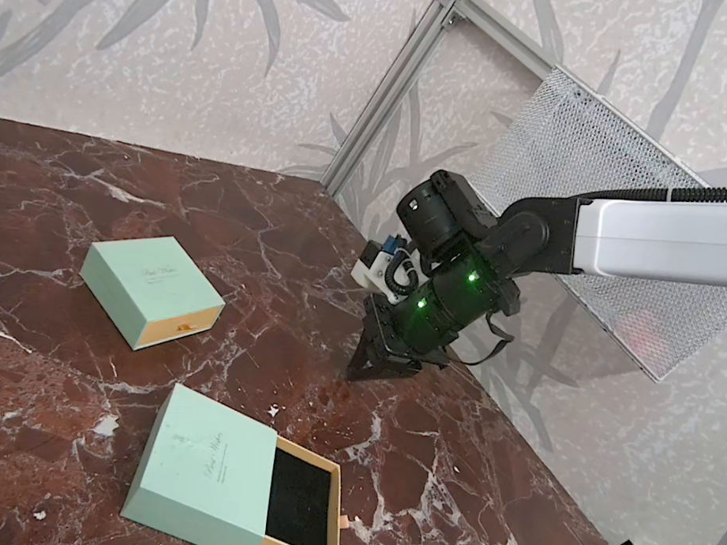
The drawer at pixel <301, 496> lies at roughly 41.5 centimeters from the camera.
From where the picture was taken, point <271, 253> is about 70.2 centimeters away.
The estimated depth of point <594, 7> from the camera is 77.8 centimeters.
Seen from the camera, of point <198, 429> and point <32, 188> the further one is point <32, 188>.
